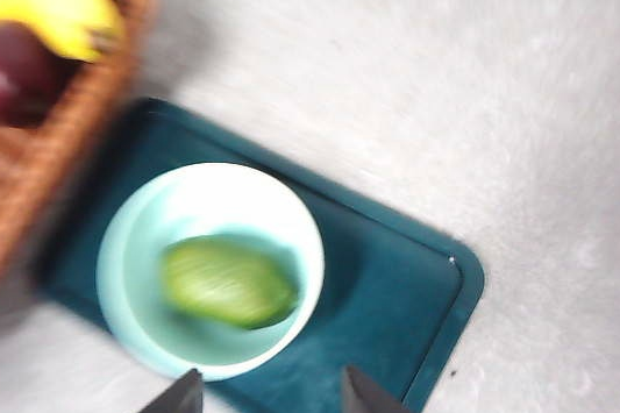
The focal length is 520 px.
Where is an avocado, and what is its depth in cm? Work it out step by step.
Pixel: (228, 282)
Edge pixels: (160, 266), (297, 298)
Apparent span = √((297 − 160)² + (298 − 266)²) = 141 px
Physical span ≈ 8.0 cm
Depth = focal length × physical span / apparent span = 520 × 8.0 / 141 = 29.5 cm
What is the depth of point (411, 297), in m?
0.32
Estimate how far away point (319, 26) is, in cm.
36.3
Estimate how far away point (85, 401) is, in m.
0.34
